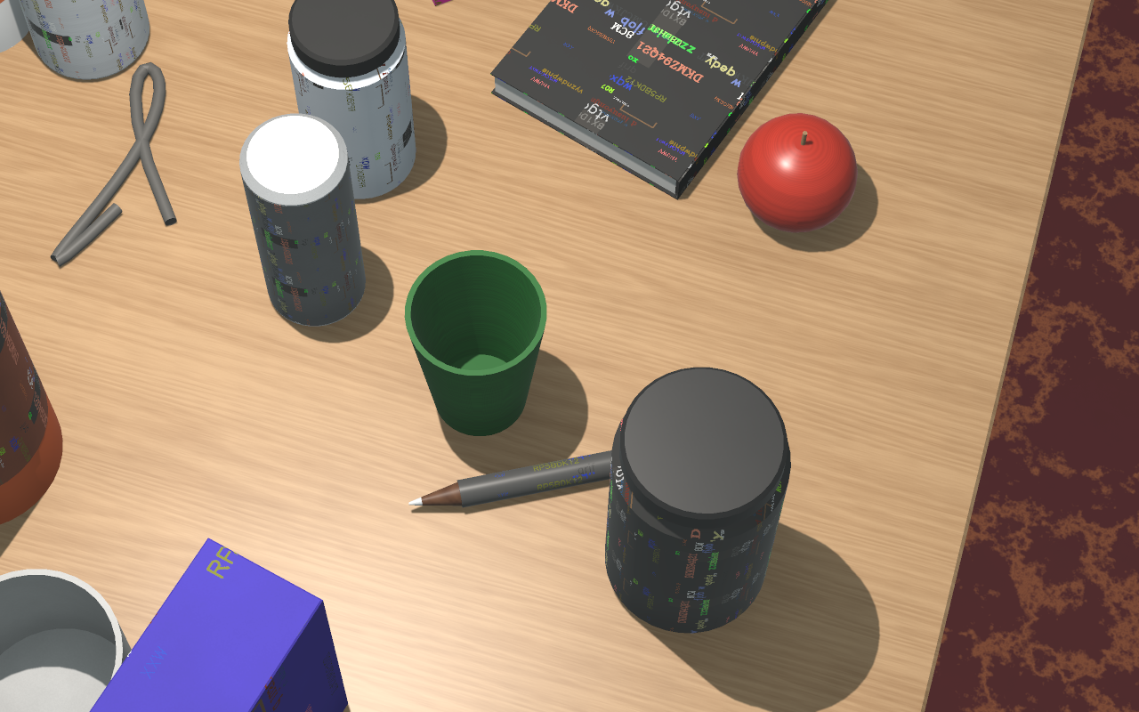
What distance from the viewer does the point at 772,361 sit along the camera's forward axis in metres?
1.189

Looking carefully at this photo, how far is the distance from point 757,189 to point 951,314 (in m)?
0.126

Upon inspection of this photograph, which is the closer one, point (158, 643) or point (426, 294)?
point (158, 643)

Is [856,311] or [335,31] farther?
[856,311]

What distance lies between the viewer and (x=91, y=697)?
1.096 m

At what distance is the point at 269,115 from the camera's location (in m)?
1.257

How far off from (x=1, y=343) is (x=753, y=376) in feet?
1.289

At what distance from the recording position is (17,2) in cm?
125.4

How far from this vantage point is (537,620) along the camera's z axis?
3.679 ft

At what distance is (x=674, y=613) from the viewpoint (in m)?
1.090

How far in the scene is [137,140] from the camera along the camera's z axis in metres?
1.240

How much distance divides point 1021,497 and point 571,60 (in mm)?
822

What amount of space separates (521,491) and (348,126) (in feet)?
0.691

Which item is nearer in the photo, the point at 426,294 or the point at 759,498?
the point at 759,498

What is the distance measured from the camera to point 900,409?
1.177 m

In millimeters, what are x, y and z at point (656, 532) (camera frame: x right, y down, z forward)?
(39, 80, 1011)

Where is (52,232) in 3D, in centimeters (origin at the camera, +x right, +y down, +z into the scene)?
(-28.3, -6.8, 122.0)
